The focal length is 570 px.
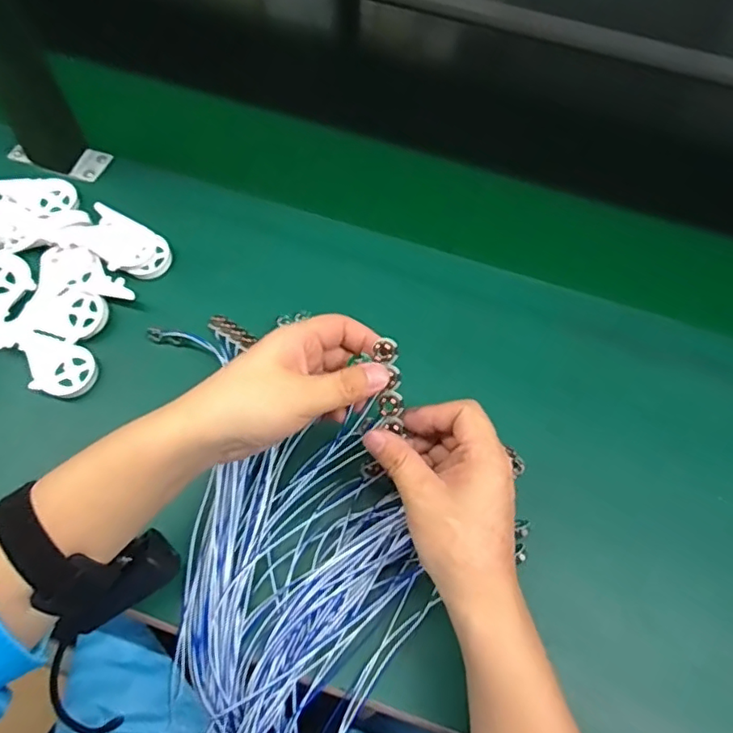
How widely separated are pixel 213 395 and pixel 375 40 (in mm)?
1253

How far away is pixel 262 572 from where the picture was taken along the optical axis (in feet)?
1.366

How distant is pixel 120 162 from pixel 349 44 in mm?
929

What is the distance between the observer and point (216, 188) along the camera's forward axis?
63.9cm

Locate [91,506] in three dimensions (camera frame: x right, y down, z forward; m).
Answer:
(-0.151, 0.077, 0.321)

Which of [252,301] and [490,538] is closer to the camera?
[490,538]

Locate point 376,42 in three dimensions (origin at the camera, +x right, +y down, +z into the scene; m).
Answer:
(0.024, -0.763, 1.317)

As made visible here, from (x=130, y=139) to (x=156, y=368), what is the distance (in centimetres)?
28.0

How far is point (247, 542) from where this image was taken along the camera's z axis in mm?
414

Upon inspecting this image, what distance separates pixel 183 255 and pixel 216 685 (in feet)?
1.209

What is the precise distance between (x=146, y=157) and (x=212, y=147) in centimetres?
7.3

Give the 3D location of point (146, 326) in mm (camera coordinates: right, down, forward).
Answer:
(-194, -36, 509)

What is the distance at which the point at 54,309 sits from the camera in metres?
0.513

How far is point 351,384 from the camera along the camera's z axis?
1.172 ft

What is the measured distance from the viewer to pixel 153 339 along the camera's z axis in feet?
1.652

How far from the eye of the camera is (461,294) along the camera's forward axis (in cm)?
68.2

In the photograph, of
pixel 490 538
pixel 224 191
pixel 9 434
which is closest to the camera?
pixel 490 538

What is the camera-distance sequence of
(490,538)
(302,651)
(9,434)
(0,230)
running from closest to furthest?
(490,538) → (302,651) → (9,434) → (0,230)

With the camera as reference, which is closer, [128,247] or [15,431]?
[15,431]

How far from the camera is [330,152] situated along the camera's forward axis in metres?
0.646

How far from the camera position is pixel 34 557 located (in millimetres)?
325

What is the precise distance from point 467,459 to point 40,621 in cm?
26.3

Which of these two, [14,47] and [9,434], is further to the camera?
[14,47]
